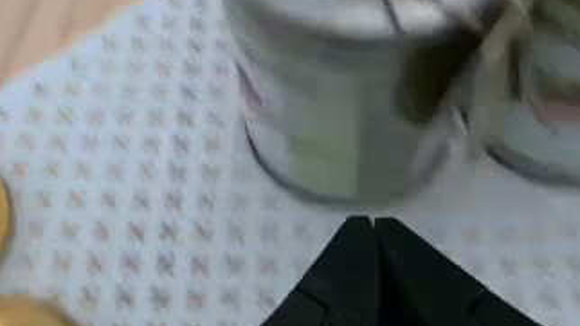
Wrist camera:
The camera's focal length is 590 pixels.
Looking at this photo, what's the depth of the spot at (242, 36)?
About 14.9 centimeters
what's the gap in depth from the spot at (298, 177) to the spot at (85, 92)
About 3.5 centimeters
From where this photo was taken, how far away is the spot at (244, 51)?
About 15.3 centimeters
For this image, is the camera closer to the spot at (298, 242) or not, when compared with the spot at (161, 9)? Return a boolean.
True
